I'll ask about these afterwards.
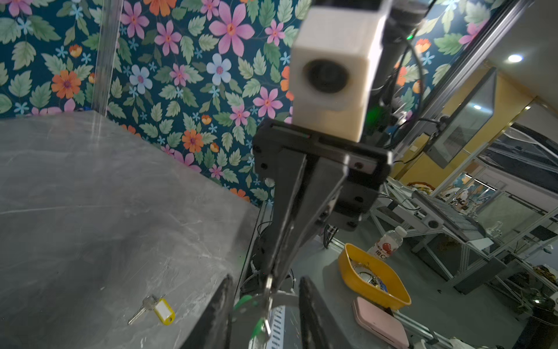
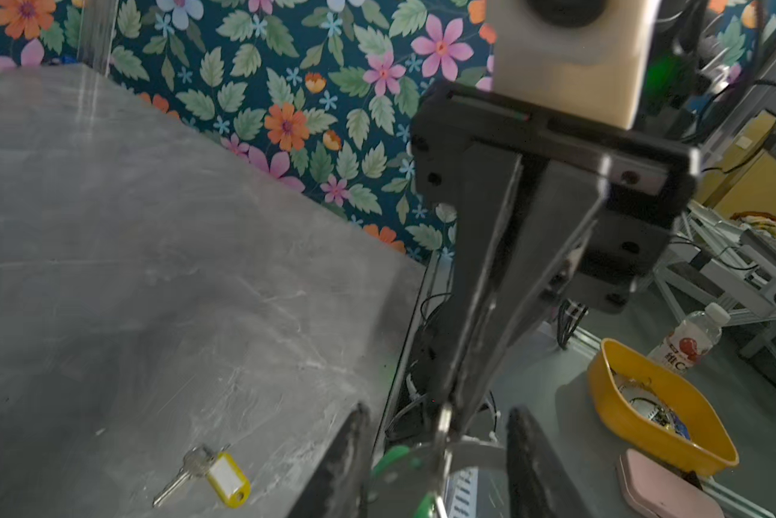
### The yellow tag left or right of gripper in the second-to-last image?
left

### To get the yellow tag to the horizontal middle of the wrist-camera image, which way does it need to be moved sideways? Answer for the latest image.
right

